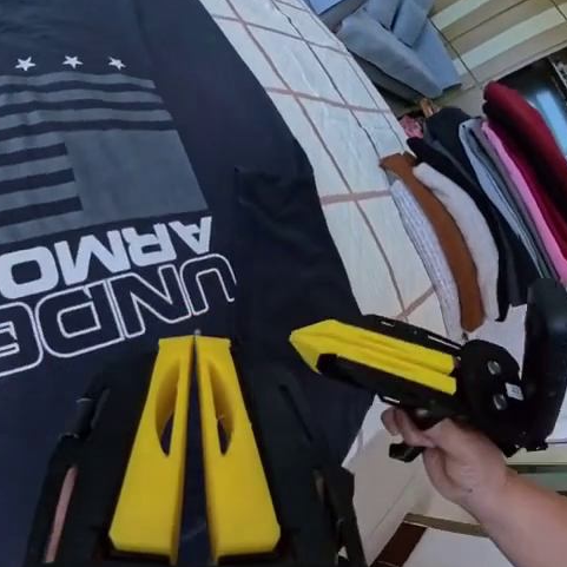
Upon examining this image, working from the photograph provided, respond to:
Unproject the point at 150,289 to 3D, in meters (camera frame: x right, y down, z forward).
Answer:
(-0.090, 0.002, 0.213)

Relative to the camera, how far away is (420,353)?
18.7cm

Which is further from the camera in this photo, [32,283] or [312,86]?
[312,86]

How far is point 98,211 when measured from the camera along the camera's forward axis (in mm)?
204

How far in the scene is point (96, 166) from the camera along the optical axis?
0.214 meters

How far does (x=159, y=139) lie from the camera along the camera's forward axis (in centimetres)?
26.4

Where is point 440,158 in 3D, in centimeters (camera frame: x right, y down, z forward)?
(25.3, -19.7, 49.3)

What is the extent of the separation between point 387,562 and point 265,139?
157.5 centimetres

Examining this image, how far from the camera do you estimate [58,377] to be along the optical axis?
0.153m

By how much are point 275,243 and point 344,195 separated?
18.6cm

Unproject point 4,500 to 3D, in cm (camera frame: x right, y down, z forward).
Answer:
(-14.7, 11.7, 10.7)

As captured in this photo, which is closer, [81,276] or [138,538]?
[138,538]

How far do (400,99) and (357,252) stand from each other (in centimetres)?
238.1

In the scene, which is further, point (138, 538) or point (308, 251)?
point (308, 251)

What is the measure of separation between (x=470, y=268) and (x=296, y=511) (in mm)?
554

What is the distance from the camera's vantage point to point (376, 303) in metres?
0.415

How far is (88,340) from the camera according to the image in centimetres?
17.3

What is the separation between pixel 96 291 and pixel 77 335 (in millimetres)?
32

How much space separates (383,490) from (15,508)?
1445 millimetres

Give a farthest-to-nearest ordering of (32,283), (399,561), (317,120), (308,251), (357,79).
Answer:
(399,561) → (357,79) → (317,120) → (308,251) → (32,283)

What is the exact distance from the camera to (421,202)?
534 mm

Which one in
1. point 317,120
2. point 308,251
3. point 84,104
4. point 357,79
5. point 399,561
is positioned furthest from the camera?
point 399,561

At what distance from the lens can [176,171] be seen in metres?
0.263
